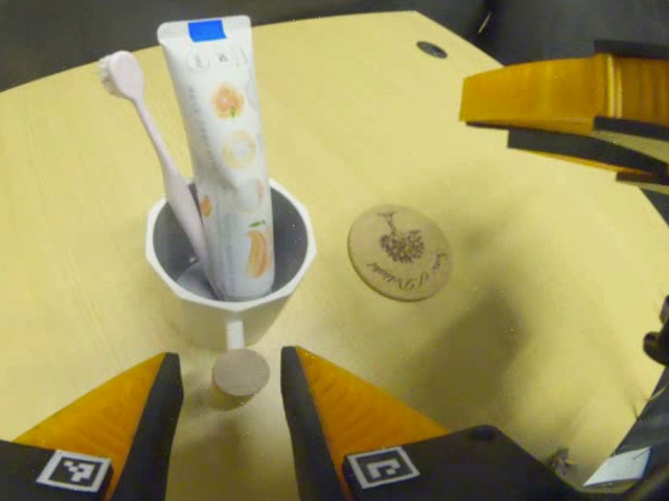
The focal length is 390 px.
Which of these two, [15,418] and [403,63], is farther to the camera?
[403,63]

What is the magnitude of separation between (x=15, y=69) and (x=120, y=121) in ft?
0.580

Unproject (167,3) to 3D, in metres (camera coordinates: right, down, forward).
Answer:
(-0.179, -0.335, 0.331)

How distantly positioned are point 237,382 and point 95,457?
3.21 inches

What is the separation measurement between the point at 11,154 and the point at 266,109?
0.933 feet

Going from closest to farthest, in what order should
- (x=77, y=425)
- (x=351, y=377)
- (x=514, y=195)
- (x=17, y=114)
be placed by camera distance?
(x=77, y=425) → (x=351, y=377) → (x=17, y=114) → (x=514, y=195)

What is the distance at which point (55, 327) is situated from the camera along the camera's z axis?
21.4 cm

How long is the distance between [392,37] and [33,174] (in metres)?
0.596

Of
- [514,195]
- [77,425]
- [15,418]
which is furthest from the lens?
[514,195]

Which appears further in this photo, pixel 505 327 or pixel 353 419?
pixel 505 327

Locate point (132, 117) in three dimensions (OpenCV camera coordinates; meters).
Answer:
(-0.204, -0.155, 0.329)

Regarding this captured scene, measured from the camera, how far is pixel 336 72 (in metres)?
0.465

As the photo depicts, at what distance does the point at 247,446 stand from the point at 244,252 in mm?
155

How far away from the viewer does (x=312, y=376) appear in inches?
5.25

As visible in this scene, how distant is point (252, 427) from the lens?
0.760ft

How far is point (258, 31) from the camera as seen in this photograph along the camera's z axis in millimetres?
473

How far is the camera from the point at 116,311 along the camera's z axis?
238mm

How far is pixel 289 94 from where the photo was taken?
416 mm

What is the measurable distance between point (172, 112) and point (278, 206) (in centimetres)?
23.1

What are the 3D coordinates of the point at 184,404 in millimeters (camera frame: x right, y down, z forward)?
(-90, 122, 225)

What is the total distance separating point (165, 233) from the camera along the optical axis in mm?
192

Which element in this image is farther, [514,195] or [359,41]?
[359,41]

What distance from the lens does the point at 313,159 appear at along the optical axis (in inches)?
14.61
